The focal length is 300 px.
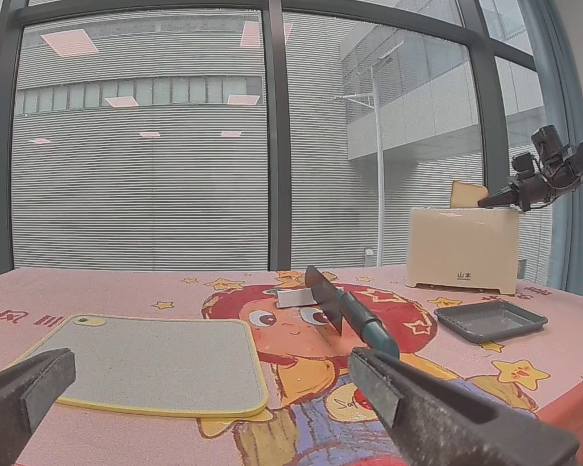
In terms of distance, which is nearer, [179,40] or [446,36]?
[179,40]

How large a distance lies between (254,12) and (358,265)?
57.78 inches

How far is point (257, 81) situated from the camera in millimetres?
1407

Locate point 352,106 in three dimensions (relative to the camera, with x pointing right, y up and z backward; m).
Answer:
(0.347, 0.660, -1.548)

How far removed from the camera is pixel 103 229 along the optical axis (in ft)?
4.191

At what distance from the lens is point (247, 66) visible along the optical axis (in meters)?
1.385

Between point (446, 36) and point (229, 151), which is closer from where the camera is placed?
point (229, 151)

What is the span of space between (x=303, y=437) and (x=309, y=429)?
0.011 m

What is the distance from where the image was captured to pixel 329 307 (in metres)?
0.436

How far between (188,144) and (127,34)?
2.346ft

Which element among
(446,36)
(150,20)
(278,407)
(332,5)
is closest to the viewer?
(278,407)

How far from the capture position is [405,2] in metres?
1.558

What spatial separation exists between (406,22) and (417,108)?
20.89 inches

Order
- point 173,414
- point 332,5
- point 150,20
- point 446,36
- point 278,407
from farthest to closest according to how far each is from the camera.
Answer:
point 446,36, point 332,5, point 150,20, point 278,407, point 173,414

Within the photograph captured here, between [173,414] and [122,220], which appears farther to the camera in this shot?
[122,220]

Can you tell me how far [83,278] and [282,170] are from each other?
1014 millimetres

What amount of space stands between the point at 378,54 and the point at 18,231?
88.63 inches

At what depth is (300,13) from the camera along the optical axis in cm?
141.8

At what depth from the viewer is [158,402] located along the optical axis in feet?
0.723

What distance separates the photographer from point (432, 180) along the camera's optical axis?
67.62 inches

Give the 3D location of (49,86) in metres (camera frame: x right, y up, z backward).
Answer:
(-1.234, 0.791, -1.105)

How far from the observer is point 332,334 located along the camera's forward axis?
405 mm

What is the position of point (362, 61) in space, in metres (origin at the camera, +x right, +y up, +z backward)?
(0.442, 0.931, -1.542)
